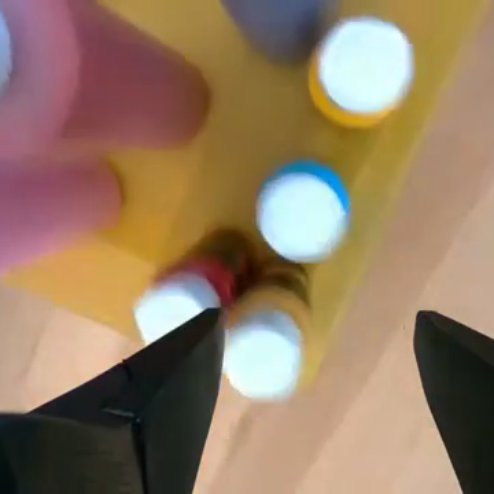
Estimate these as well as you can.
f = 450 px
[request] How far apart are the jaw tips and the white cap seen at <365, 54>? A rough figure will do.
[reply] approximately 8 centimetres
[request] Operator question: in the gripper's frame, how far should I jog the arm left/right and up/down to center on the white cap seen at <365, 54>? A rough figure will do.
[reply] right: 2 centimetres, up: 7 centimetres
